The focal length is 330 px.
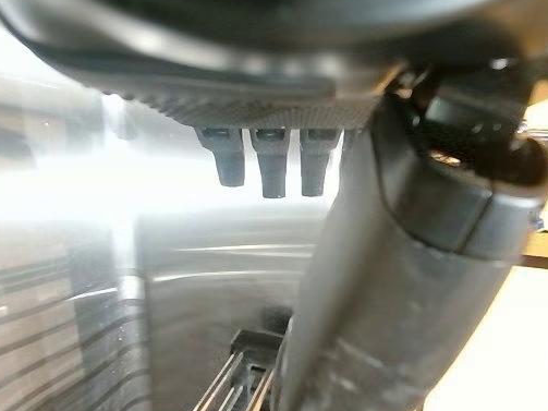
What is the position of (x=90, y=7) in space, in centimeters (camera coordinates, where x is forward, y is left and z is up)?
(4.9, 2.4, 2.6)

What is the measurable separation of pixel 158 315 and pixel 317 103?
1.067ft

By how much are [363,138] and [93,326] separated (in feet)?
1.120

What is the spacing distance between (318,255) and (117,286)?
325 mm

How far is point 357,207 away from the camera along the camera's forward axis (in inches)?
2.05

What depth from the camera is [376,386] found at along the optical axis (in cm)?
5.9

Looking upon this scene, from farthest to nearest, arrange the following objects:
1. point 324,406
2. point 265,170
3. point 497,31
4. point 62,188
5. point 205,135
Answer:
point 62,188, point 265,170, point 205,135, point 324,406, point 497,31

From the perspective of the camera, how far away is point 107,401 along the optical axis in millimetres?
324

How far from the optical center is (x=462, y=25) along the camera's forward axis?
0.043 m

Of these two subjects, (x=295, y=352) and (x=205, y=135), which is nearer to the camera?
(x=295, y=352)

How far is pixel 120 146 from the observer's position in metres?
0.334

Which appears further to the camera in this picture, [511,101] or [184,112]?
[184,112]

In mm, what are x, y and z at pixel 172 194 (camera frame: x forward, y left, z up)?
(324, 93, 9)

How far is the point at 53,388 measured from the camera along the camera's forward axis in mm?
285

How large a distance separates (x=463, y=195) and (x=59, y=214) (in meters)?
0.330

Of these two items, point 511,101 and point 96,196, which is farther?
point 96,196

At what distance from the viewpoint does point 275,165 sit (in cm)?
16.5

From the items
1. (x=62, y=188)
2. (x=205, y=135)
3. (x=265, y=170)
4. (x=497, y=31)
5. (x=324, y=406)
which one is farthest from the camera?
(x=62, y=188)

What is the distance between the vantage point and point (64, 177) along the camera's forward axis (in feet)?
1.003

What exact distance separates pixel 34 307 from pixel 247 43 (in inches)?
12.34

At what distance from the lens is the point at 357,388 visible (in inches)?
2.42

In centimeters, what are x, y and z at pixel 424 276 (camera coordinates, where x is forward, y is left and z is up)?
(4.6, -2.2, -1.0)

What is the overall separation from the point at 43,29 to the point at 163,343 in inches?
13.36
